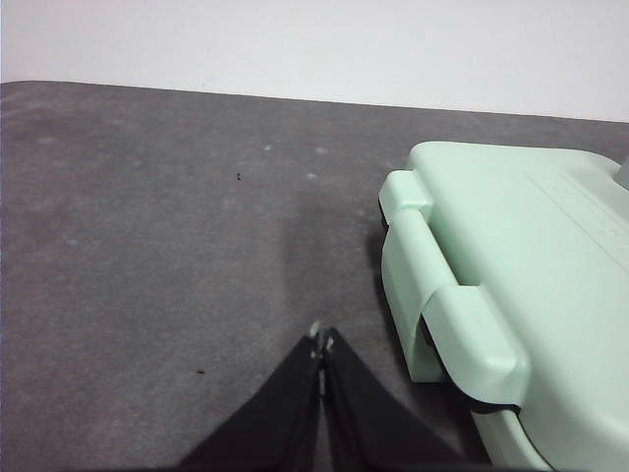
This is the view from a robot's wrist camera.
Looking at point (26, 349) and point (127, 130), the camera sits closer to point (26, 349).
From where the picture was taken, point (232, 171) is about 452 mm away.
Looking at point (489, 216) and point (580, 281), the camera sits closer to point (580, 281).
